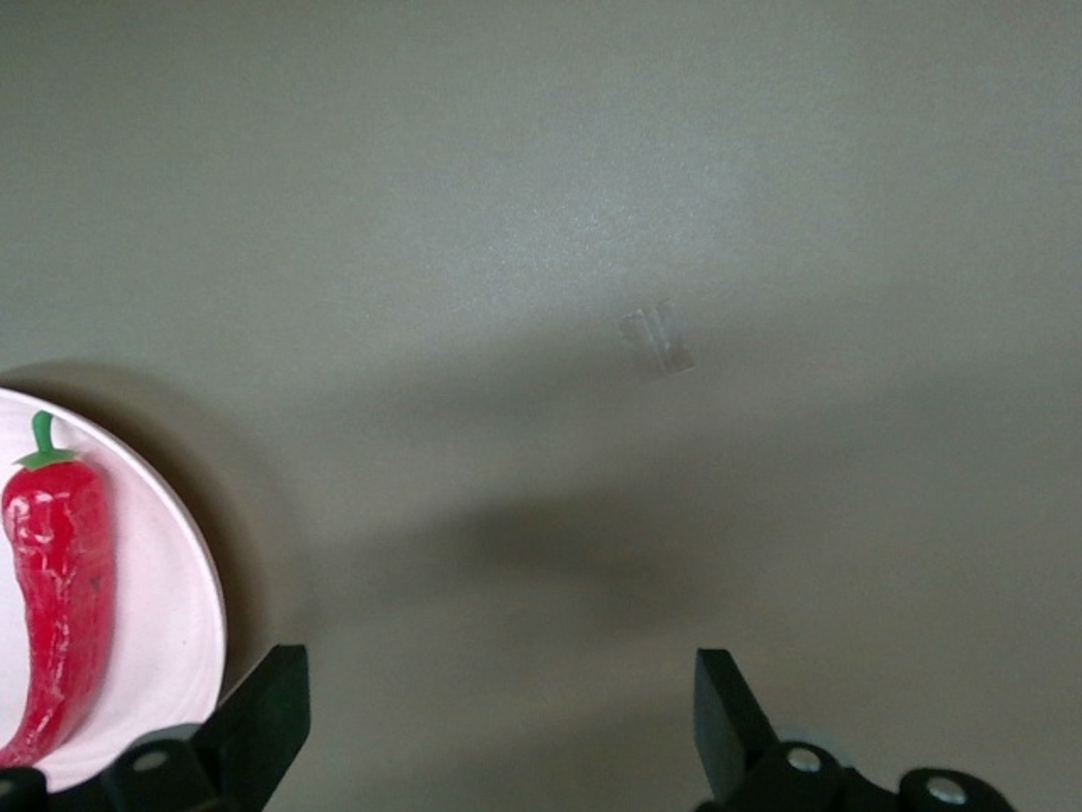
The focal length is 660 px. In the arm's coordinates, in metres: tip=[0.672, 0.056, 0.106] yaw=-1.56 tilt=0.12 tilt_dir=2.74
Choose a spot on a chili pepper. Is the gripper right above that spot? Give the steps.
Chili pepper: at (54, 603)
Going straight down, the gripper lands at: (534, 507)
Offset right in the picture ≈ -0.188 m
Offset up in the picture ≈ -0.027 m
Picture right, in the arm's axes = (cos(yaw), sin(yaw)) = (cos(-1.56), sin(-1.56)) = (0.011, -1.000)
Picture up, in the arm's axes = (-sin(yaw), cos(yaw)) = (1.000, 0.011)
Move = offset right * picture right + offset up * picture up = -0.188 * (0.011, -1.000) + (-0.027) * (1.000, 0.011) = (-0.029, 0.188) m
New position = tip + move = (0.672, 0.056) + (-0.029, 0.188) = (0.643, 0.244) m
Length of the move = sqrt((-0.029)^2 + 0.188^2) = 0.190 m
Lined up (within 0.02 m)? 0.190 >= 0.02, so no
